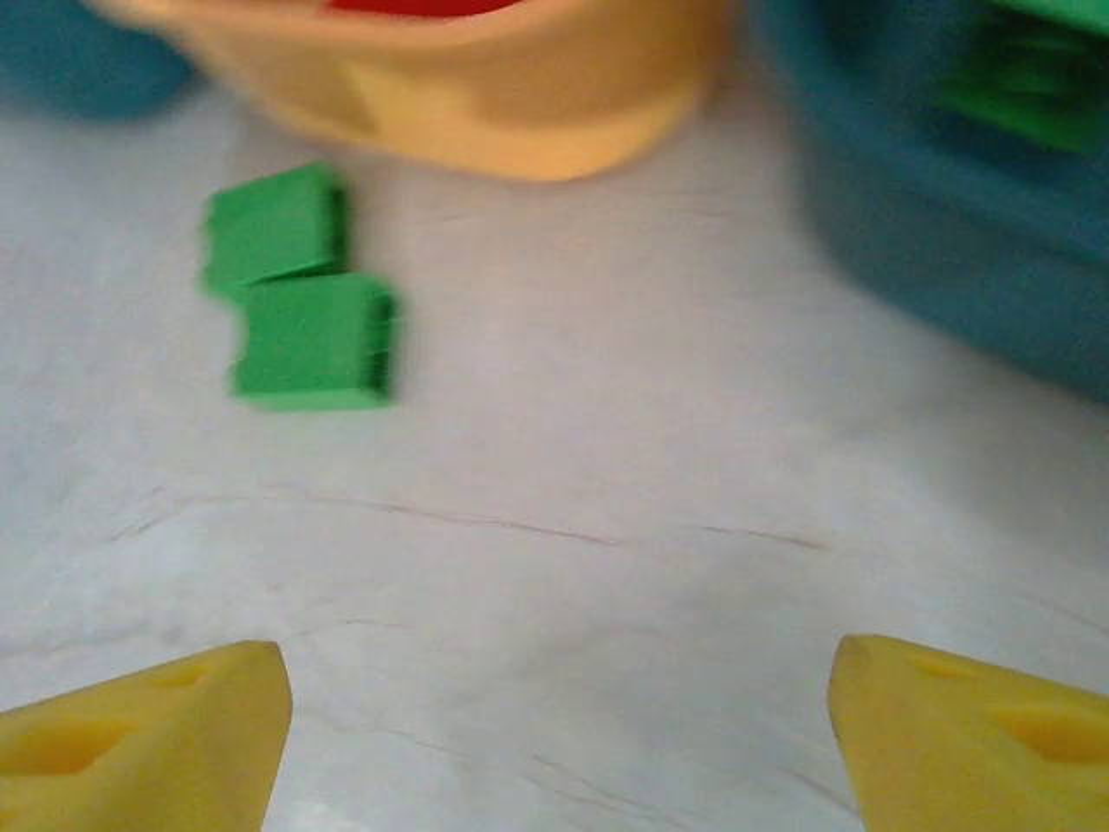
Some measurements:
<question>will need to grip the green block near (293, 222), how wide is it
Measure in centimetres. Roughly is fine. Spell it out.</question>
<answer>Four centimetres</answer>
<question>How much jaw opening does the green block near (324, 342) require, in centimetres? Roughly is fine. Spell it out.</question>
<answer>Four centimetres</answer>
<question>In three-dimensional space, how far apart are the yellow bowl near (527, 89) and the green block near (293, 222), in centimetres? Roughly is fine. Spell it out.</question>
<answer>Eight centimetres</answer>
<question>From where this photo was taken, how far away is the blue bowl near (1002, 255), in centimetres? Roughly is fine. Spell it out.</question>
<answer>Nine centimetres</answer>
